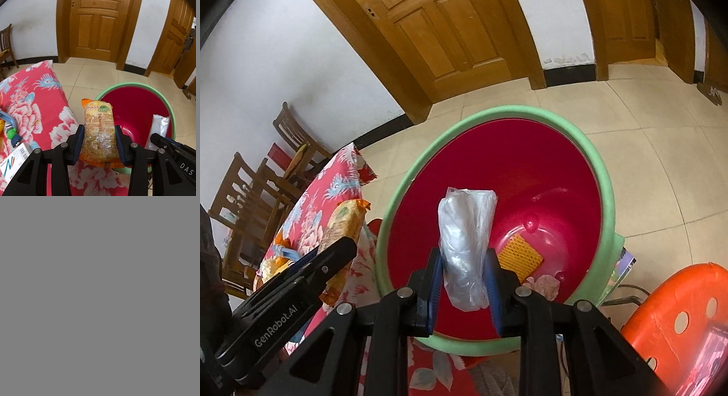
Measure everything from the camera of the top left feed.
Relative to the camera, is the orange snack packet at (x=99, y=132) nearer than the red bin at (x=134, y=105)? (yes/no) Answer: Yes
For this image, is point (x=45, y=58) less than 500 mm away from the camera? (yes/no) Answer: No
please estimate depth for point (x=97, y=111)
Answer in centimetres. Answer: 12.3
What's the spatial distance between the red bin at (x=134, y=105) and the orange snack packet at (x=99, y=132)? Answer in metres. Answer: 0.251
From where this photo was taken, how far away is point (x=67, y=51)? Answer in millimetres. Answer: 1302
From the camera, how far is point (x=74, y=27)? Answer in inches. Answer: 41.3
